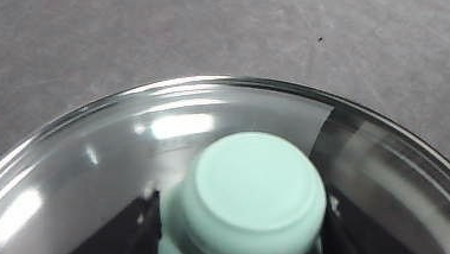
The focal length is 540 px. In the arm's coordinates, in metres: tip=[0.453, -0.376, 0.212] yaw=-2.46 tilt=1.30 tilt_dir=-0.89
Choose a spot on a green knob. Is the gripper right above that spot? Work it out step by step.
Green knob: at (254, 199)
Going straight down, the gripper lands at: (244, 204)
Gap right in the image ≈ 0.002 m
Gap up in the image ≈ -0.010 m
Image right, in the arm's axes = (cos(yaw), sin(yaw)) = (cos(-2.46), sin(-2.46)) = (-0.777, -0.630)
Image up, in the arm's axes = (-sin(yaw), cos(yaw)) = (0.630, -0.777)
Move = gap right * image right + gap up * image up = 0.002 * (-0.777, -0.630) + (-0.010) * (0.630, -0.777) = (-0.008, 0.007) m
New position = tip + move = (0.453, -0.376) + (-0.008, 0.007) = (0.445, -0.369) m
Distance to move = sqrt((-0.008)^2 + 0.007^2) = 0.011 m
Lined up (within 0.02 m)? 0.011 < 0.02, so yes
